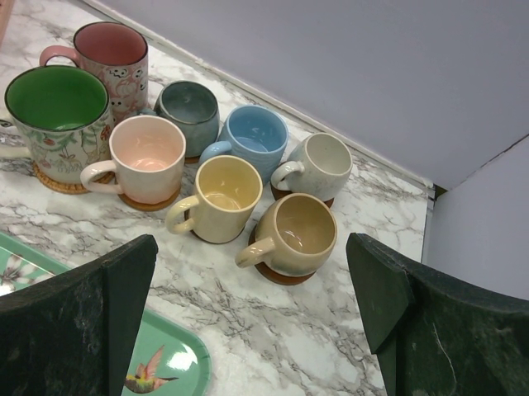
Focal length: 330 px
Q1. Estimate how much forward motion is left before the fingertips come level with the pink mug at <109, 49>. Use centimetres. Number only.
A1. 35.9

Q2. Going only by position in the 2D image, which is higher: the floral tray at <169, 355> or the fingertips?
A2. the fingertips

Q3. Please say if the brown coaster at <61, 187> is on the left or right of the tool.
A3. left

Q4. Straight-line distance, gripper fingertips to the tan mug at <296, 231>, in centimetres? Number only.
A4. 31.9

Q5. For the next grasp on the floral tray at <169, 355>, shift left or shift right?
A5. left

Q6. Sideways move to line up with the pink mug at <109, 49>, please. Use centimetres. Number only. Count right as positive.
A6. -20.1

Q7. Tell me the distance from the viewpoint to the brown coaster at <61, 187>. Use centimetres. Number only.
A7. 42.4

